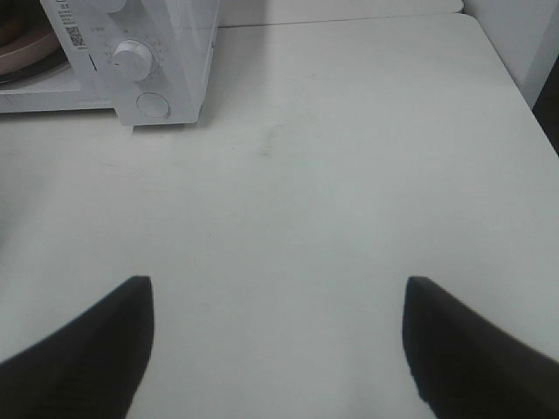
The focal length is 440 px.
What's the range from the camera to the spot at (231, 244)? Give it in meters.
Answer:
Roughly 0.416 m.
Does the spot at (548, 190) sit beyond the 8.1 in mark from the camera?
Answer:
Yes.
